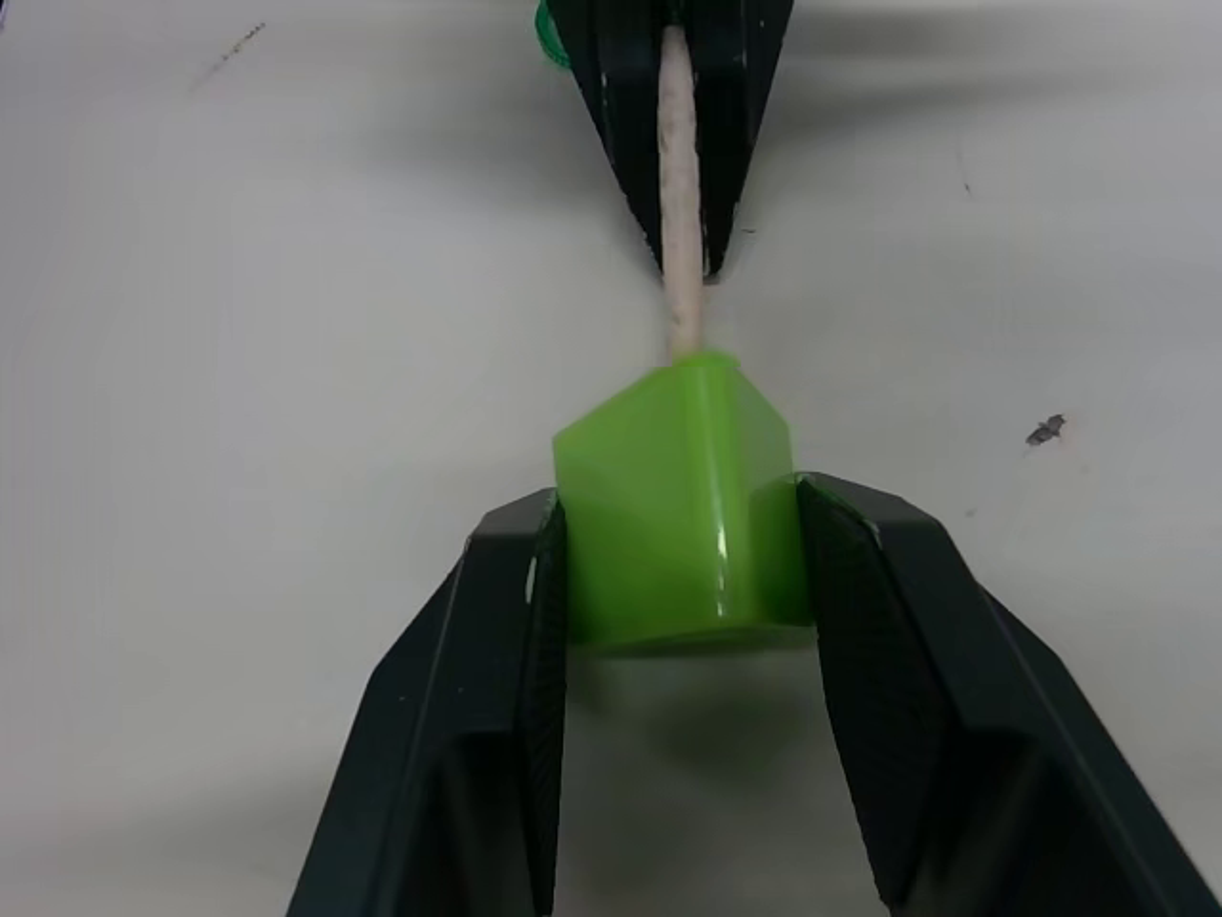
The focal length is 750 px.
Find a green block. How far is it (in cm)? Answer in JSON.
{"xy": [676, 486], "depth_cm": 8.1}
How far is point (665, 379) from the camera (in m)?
0.087
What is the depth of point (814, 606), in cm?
8.6
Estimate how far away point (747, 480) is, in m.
0.081
